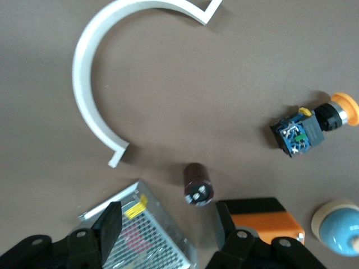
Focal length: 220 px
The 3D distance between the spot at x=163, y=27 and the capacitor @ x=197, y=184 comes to 159 mm.
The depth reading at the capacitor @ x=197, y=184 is 207 mm.
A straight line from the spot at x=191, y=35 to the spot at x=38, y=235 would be 204 mm long.
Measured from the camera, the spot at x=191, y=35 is 218 mm away.
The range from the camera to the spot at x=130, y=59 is 223 mm.
